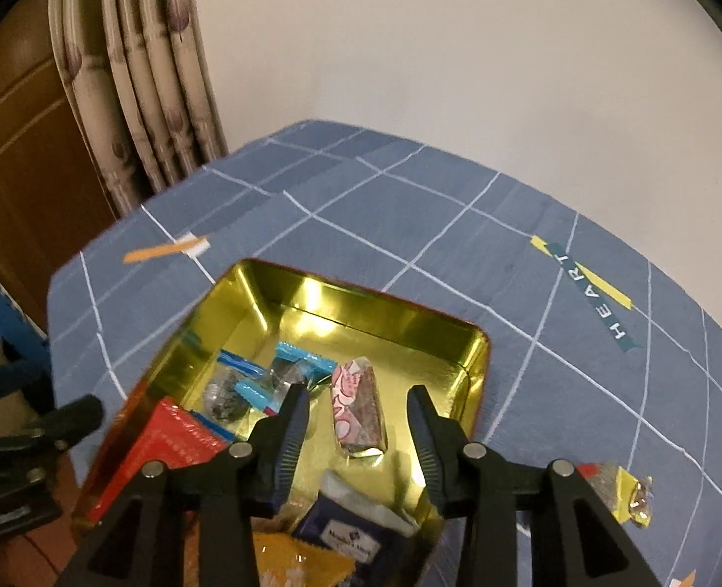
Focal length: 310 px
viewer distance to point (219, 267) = 265 millimetres
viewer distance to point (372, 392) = 156 millimetres
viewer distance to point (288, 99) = 569 millimetres
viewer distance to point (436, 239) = 286 millimetres
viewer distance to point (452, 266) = 261 millimetres
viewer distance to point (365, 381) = 160 millimetres
